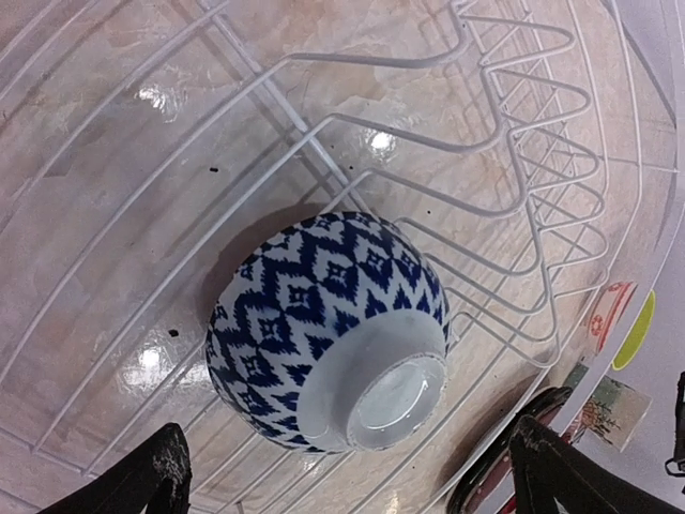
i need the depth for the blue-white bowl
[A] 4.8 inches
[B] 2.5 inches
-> [A] 4.8 inches
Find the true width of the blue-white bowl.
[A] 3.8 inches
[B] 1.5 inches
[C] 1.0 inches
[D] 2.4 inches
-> [A] 3.8 inches
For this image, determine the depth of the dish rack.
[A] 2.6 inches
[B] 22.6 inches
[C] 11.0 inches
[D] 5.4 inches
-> [C] 11.0 inches
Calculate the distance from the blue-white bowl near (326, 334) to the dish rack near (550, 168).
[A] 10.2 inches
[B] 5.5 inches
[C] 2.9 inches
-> [A] 10.2 inches
